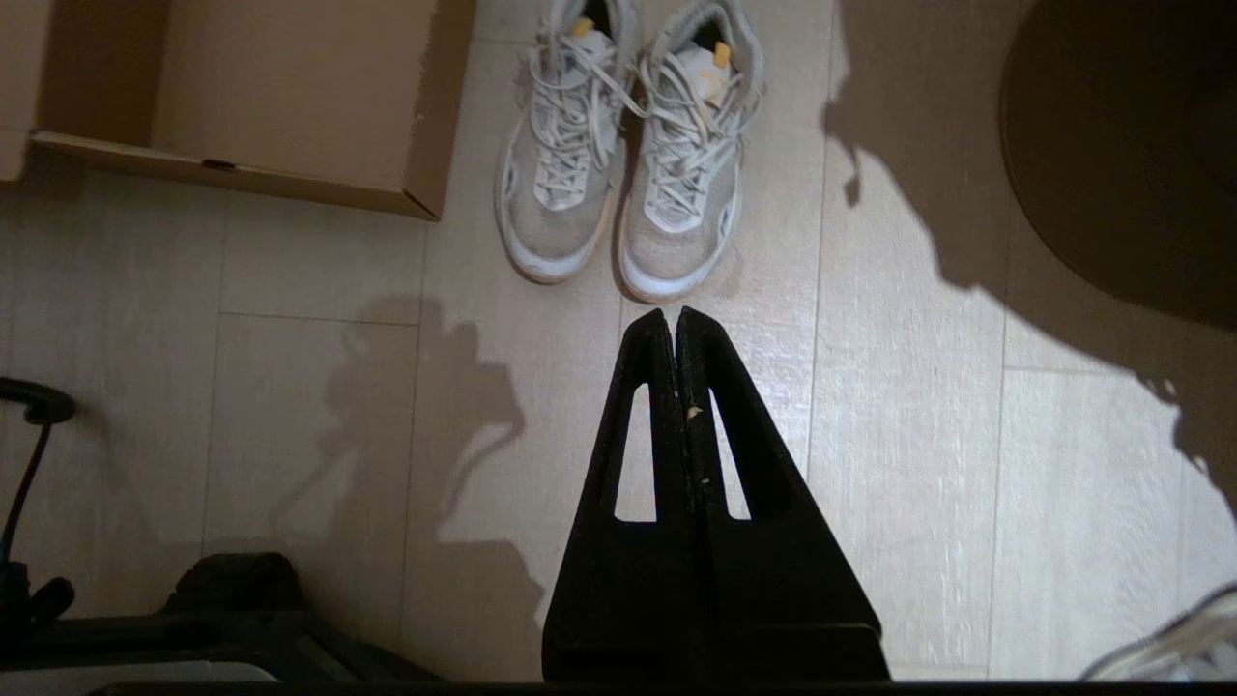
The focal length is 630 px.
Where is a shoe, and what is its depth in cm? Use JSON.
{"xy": [702, 66], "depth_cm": 53.9}
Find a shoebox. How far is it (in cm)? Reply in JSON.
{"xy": [281, 98], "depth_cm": 63.1}
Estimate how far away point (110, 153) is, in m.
0.506
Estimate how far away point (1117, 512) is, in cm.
66.0
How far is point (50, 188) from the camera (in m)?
0.629
